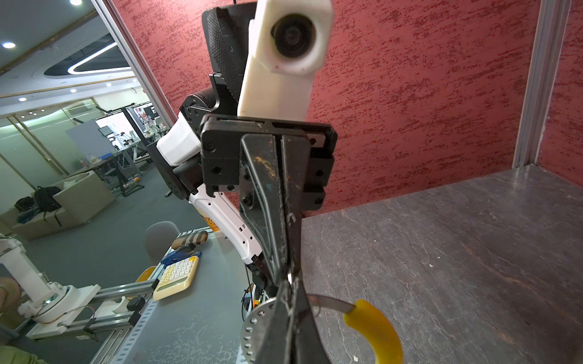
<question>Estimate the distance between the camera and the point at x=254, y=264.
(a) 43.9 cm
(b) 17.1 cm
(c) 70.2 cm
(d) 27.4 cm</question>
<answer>a</answer>
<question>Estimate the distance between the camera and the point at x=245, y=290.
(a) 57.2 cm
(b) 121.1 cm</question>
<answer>a</answer>
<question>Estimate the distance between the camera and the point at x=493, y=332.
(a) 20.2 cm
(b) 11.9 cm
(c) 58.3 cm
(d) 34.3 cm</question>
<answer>d</answer>
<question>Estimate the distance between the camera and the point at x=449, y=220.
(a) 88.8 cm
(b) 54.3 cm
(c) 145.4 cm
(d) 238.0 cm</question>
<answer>b</answer>
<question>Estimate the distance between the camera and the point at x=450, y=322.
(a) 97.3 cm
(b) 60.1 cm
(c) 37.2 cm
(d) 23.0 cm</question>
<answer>c</answer>
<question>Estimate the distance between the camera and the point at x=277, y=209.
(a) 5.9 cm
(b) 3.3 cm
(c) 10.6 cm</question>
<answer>c</answer>
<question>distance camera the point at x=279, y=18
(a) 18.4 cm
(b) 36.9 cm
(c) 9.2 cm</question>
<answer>c</answer>
